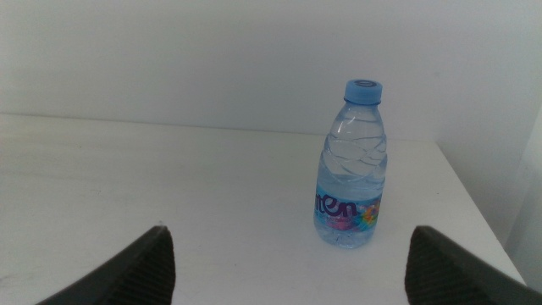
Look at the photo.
how much do we shift the wrist sideways to center the fingers on the bottle
A) right 66 mm
B) left 66 mm

A)

would 500 mm of forward travel leave the gripper short of the bottle
A) Yes
B) No

B)

